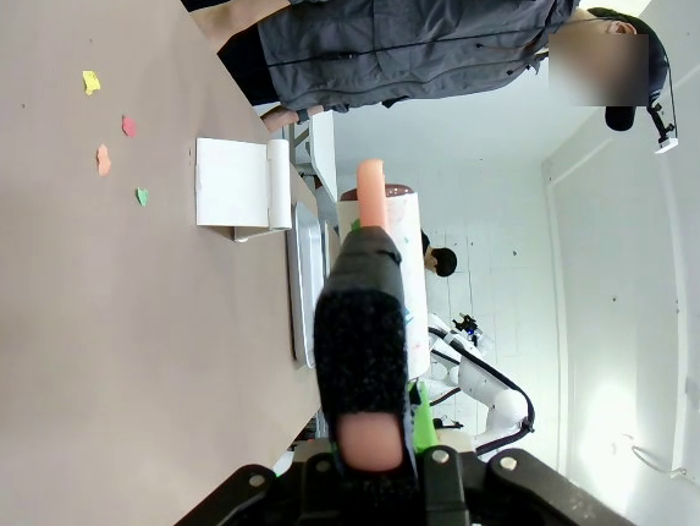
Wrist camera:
The distance from the camera to the point at (247, 437) is 0.56 metres.
The z-distance from the camera to the point at (489, 314) is 4.19 metres.
The point at (196, 425) sits 0.41 metres from the camera.
Comparing the point at (538, 257) with the point at (577, 357), the nearer to the camera is the point at (577, 357).
Of the pair the point at (668, 491) and the point at (139, 91), the one farther out is the point at (668, 491).
